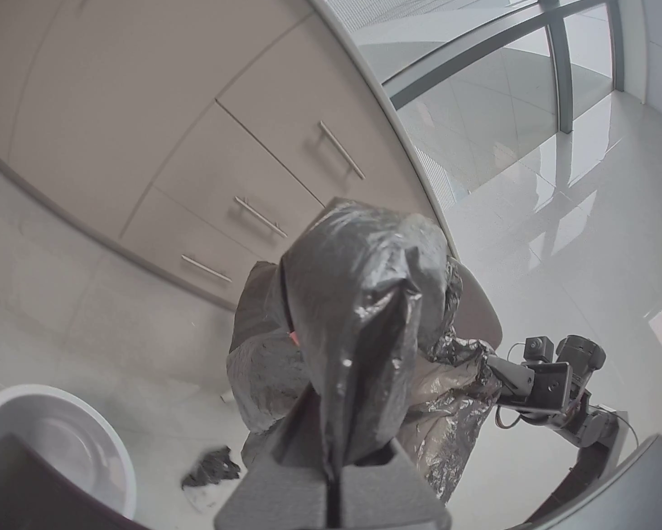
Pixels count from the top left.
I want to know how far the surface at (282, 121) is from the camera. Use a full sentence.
In camera coordinates, the surface at (282, 121) has a depth of 0.37 meters.

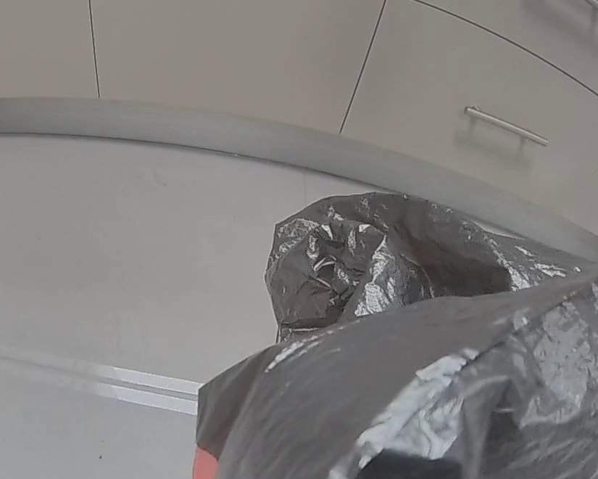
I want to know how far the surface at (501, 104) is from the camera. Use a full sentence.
In camera coordinates, the surface at (501, 104) has a depth of 0.57 meters.

